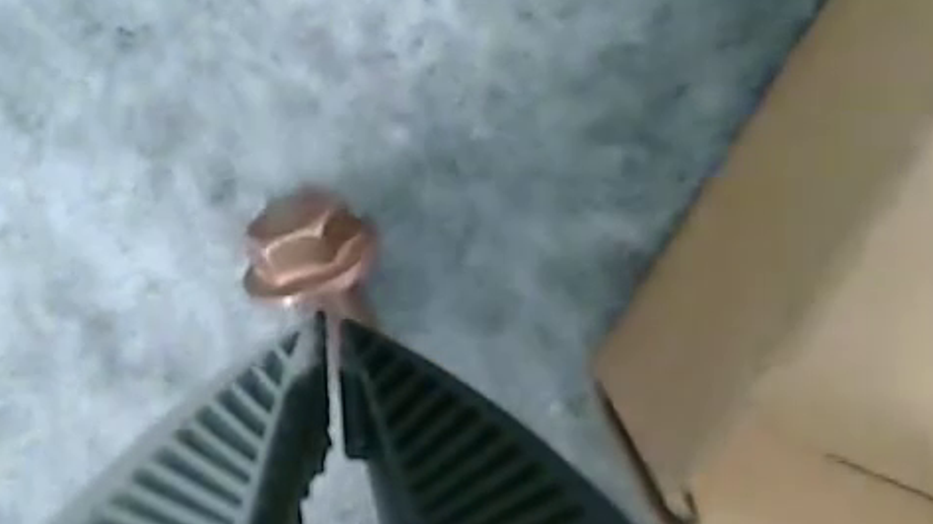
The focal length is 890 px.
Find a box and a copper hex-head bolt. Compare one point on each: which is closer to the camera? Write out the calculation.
Box: at (825, 369), depth ≈ 16.0 cm
Copper hex-head bolt: at (312, 249), depth ≈ 13.0 cm
Depths: 13.0 < 16.0
Closer to the camera: copper hex-head bolt
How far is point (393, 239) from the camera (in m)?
0.145
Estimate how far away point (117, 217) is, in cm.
14.0
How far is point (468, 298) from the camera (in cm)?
15.0
